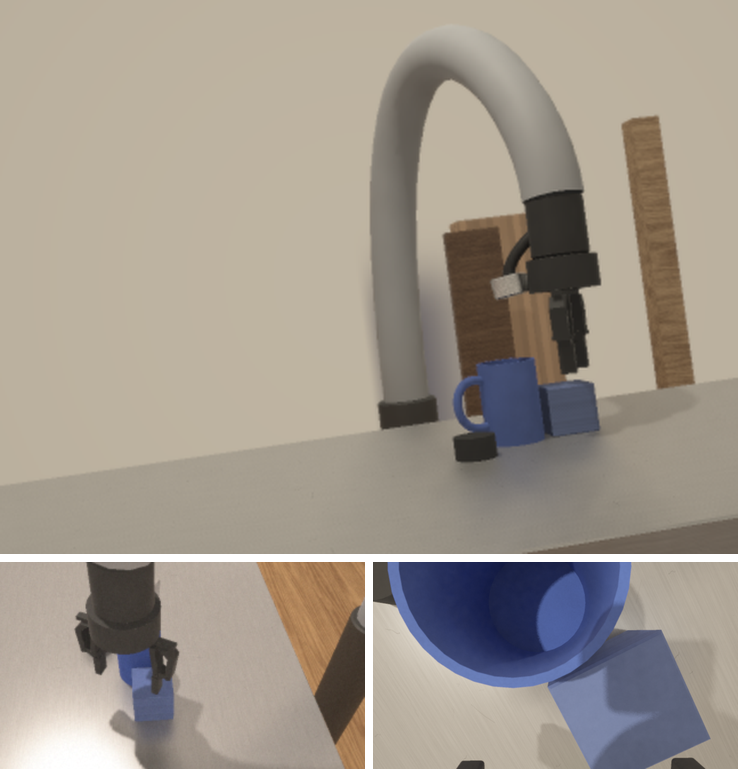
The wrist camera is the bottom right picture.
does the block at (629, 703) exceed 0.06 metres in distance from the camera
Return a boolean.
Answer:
true
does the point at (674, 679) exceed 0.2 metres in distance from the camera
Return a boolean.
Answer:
false
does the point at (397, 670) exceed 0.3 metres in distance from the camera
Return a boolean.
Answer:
false
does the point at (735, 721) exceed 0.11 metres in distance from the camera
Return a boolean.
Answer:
true
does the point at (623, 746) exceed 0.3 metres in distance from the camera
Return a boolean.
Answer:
false
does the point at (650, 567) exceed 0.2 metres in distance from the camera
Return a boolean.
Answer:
false
